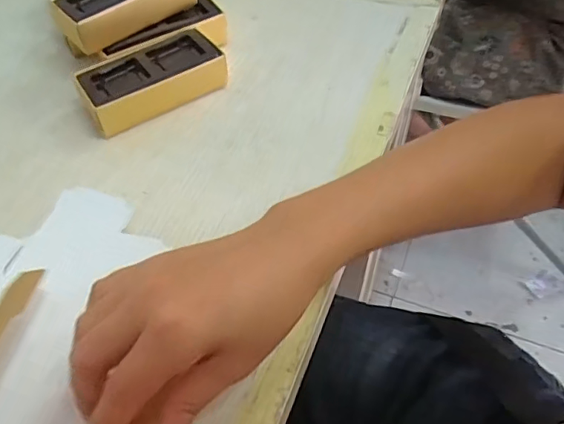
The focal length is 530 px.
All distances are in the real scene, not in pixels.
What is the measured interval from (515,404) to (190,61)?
1.194ft

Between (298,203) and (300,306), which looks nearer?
(300,306)

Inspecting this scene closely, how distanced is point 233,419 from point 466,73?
2.360 ft

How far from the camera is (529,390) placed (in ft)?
1.44

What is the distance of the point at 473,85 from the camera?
849mm

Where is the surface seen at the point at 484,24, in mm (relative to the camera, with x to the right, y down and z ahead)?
(311, -290, 836)

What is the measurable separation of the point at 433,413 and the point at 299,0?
0.40 meters

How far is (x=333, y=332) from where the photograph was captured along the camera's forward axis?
0.52 metres

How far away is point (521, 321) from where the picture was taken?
3.664 ft

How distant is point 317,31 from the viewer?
0.50 meters

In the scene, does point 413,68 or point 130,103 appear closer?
point 130,103

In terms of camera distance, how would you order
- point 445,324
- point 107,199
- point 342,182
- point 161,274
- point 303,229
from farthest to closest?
1. point 445,324
2. point 107,199
3. point 342,182
4. point 303,229
5. point 161,274

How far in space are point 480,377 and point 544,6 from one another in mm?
611

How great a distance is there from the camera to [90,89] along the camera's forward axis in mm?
412

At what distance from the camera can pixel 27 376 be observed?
0.819ft

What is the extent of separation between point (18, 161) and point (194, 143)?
0.14 m

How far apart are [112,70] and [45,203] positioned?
13.0cm

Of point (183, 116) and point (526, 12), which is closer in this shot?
point (183, 116)

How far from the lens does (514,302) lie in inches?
44.62

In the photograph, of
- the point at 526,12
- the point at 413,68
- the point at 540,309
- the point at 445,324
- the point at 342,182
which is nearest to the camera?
the point at 342,182

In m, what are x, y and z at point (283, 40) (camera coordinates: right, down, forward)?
(0.001, -0.162, 0.497)

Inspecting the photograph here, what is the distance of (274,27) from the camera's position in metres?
0.51

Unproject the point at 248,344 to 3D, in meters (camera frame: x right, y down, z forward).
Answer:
(-0.015, 0.057, 0.232)
